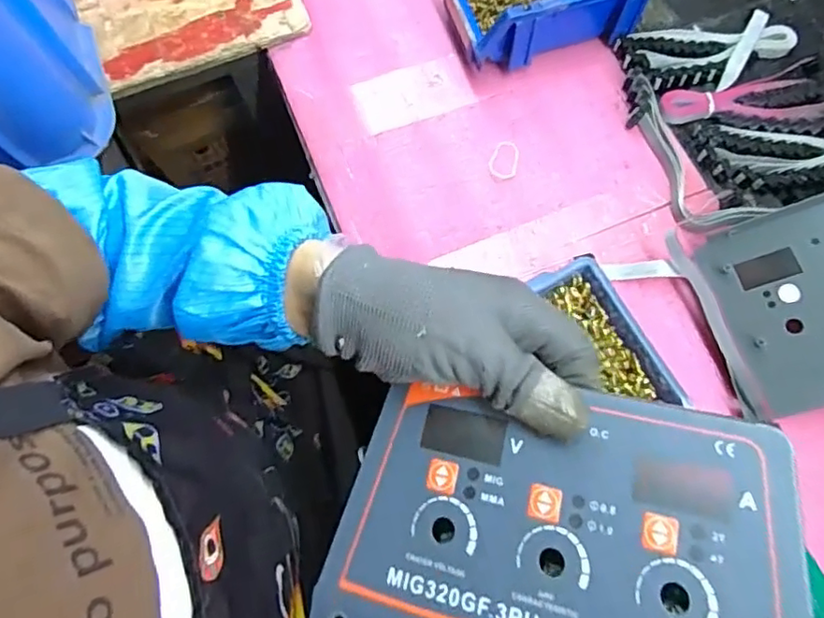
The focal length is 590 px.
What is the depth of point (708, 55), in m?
0.506
